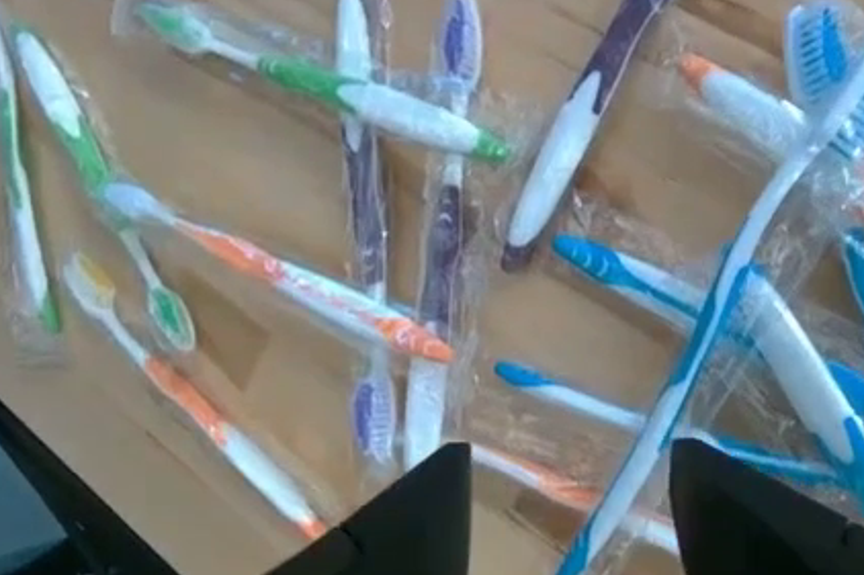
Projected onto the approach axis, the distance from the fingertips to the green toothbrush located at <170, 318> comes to 0.178 meters.
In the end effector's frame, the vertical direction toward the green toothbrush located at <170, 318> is down.
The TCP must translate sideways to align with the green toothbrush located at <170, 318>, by 0.163 meters to the left.
